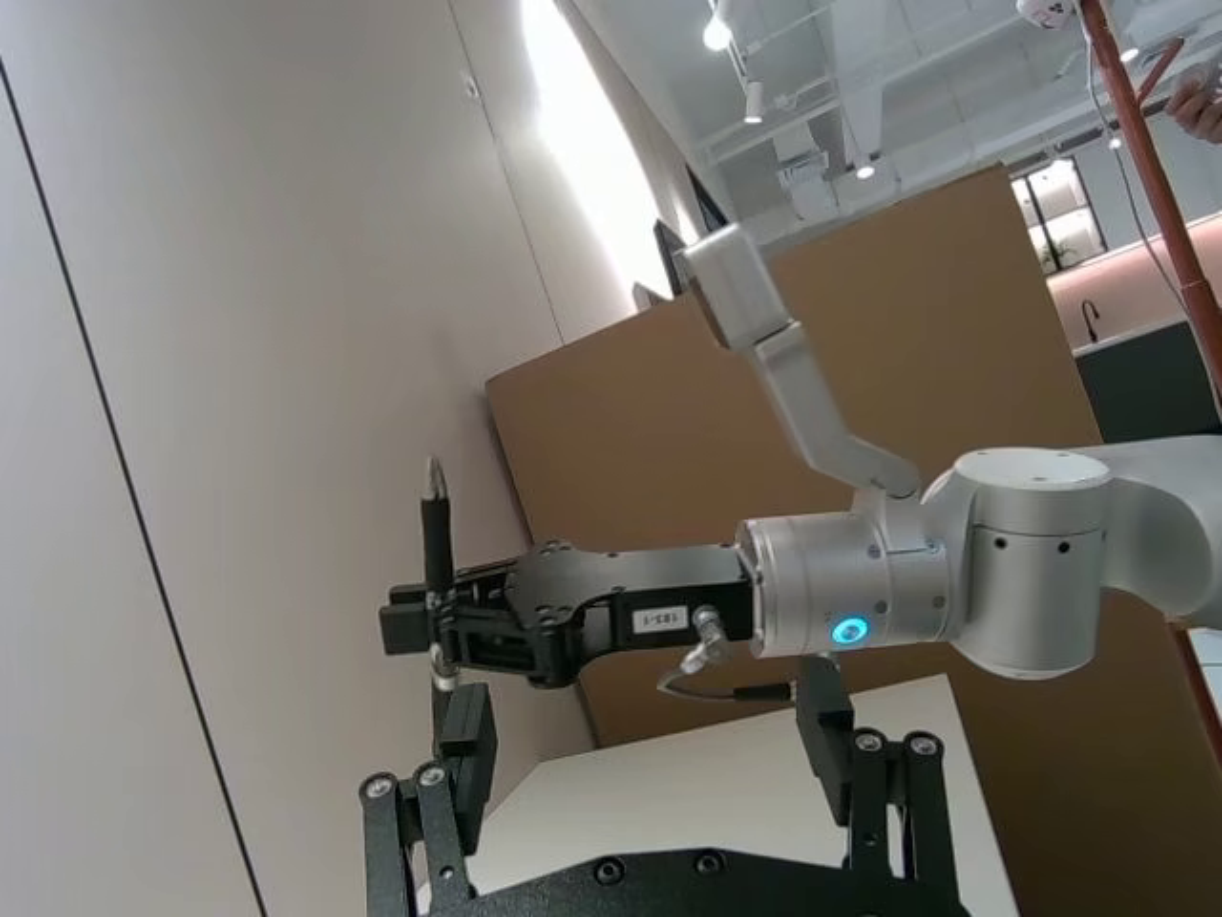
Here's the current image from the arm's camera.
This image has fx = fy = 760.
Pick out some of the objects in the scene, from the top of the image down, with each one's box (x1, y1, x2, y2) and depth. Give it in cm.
white track light: [703, 0, 733, 52]; 340.9 cm
white track light: [743, 80, 764, 124]; 376.8 cm
brown cardboard panel: [489, 170, 1222, 915]; 85.5 cm

